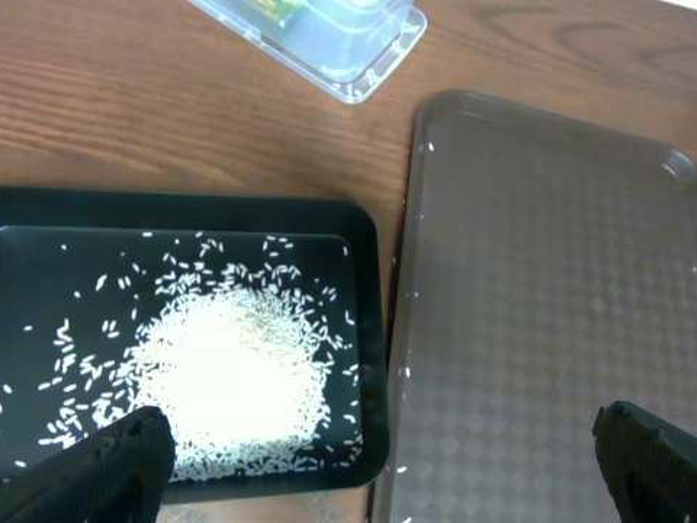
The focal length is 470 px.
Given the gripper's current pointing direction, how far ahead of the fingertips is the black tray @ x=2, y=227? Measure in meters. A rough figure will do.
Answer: 0.22 metres
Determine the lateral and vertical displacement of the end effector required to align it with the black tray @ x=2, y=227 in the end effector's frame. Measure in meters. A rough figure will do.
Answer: left 0.25 metres, then down 0.04 metres
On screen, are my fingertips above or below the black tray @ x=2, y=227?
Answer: below
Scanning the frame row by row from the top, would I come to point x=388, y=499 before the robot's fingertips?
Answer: no
